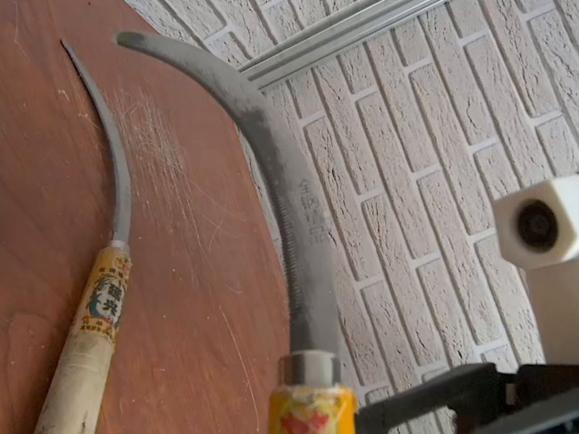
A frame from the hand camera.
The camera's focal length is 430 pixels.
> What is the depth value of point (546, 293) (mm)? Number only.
186
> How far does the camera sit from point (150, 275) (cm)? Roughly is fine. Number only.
32
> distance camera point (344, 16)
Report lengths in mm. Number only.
674
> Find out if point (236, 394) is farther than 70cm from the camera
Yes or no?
No.
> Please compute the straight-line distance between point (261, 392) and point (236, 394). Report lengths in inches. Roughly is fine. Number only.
2
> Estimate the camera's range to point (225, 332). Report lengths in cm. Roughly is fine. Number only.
40
